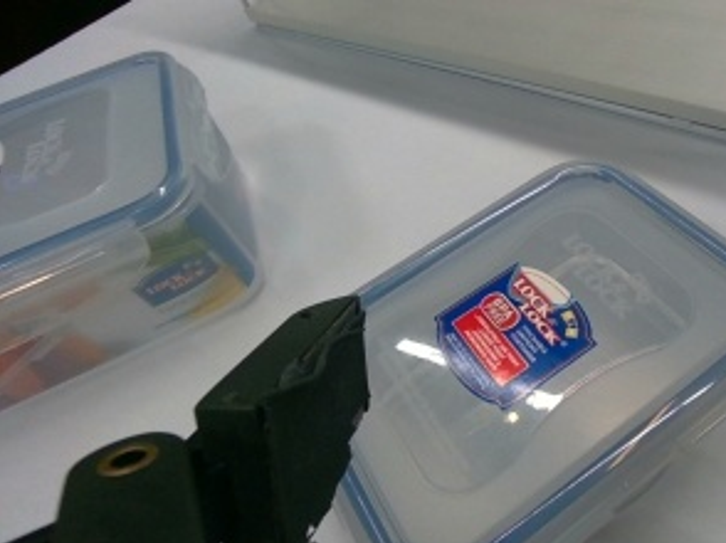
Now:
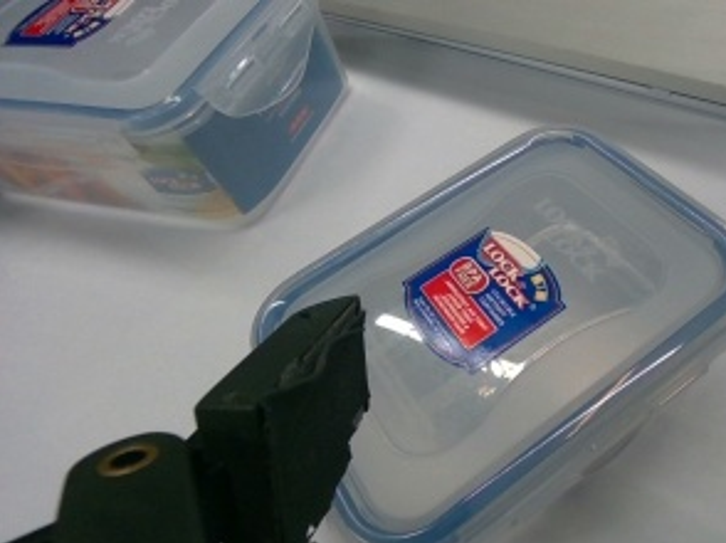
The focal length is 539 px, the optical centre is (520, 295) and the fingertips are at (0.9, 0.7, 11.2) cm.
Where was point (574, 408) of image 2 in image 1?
[606, 446]
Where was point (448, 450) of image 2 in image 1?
[481, 487]
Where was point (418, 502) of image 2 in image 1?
[453, 539]
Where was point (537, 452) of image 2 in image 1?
[571, 490]
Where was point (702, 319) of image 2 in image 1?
out of view
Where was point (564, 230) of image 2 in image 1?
[593, 266]
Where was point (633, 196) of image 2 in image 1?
[660, 232]
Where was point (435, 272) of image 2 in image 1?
[467, 308]
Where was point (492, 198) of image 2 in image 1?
[519, 235]
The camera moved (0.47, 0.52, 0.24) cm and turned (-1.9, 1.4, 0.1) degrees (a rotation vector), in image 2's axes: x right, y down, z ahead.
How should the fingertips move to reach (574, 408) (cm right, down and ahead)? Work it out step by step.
Match in image 1: (606, 446)
Lens distortion: small
Corrected for the turn = (606, 446) rotated by (1.9, -1.4, -0.1) degrees = (592, 426)
Parallax in x = 592 − 574 = 18 px
Pixels from centre = 592 − 520 = 72 px
Depth = (focal length × move right − pixels from centre × move ahead) ÷ parallax = (539 × 0.47 − 72 × 0.24) ÷ 18 = (253.33 − 17.28) ÷ 18 = 236.05 ÷ 18 = 13.1 cm
Right of the camera = (x − centre x) × depth ÷ focal length = (574 − 520) × 13.1 ÷ 539 = 1.3 cm
Down from the camera = (y − centre y) × depth ÷ focal length = (408 − 295) × 13.1 ÷ 539 = 2.7 cm
Offset = (right, down, depth) − fingertips = (1.3, 2.7, 13.1) − (0.9, 0.7, 11.2) = (0.4, 2.0, 1.9) cm
Would the fingertips close on that exact spot? no
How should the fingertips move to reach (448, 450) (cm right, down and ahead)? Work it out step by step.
Match in image 1: (481, 487)
Lens distortion: small
Corrected for the turn = (481, 487) rotated by (1.9, -1.4, -0.1) degrees = (469, 468)
Parallax in x = 469 − 448 = 21 px
Pixels from centre = 469 − 520 = -51 px
Depth = (focal length × move right − pixels from centre × move ahead) ÷ parallax = (539 × 0.47 − (-51) × 0.24) ÷ 21 = (253.33 − (-12.24)) ÷ 21 = 265.57 ÷ 21 = 12.6 cm
Right of the camera = (x − centre x) × depth ÷ focal length = (448 − 520) × 12.6 ÷ 539 = -1.7 cm
Down from the camera = (y − centre y) × depth ÷ focal length = (450 − 295) × 12.6 ÷ 539 = 3.6 cm
Offset = (right, down, depth) − fingertips = (-1.7, 3.6, 12.6) − (0.9, 0.7, 11.2) = (-2.6, 2.9, 1.4) cm
Would the fingertips close on that exact spot? no
